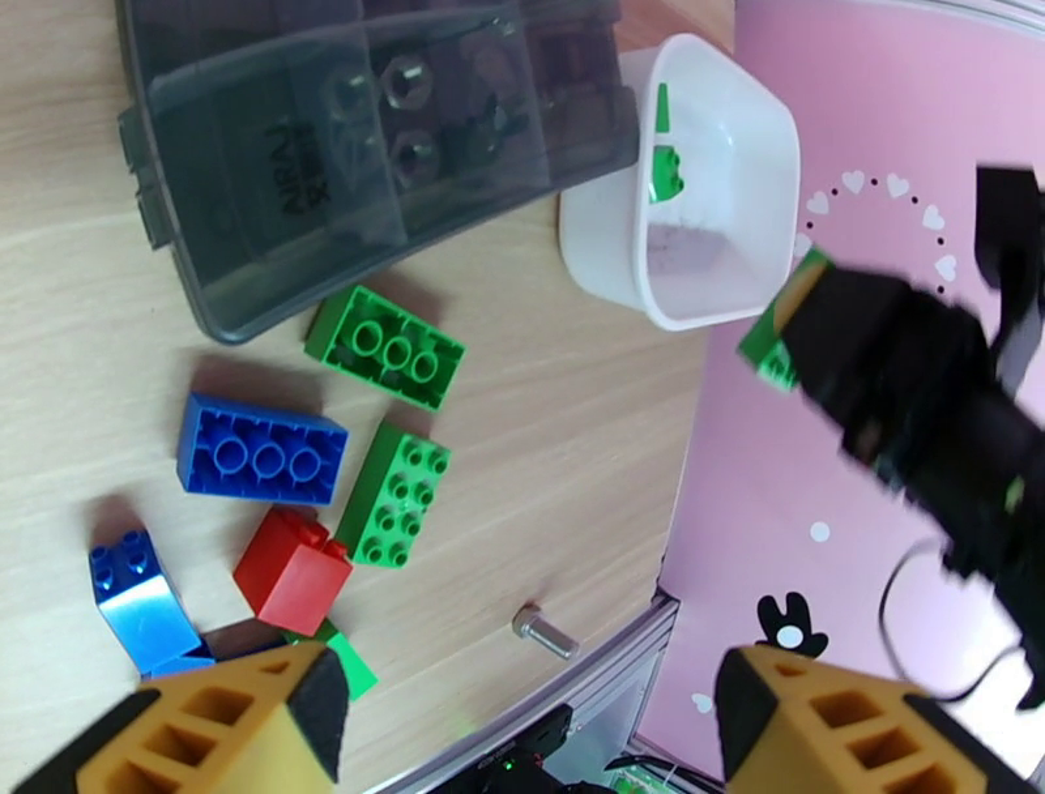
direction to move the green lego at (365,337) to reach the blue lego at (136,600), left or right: left
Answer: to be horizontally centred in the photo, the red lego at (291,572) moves right.
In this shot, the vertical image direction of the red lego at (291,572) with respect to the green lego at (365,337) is down.
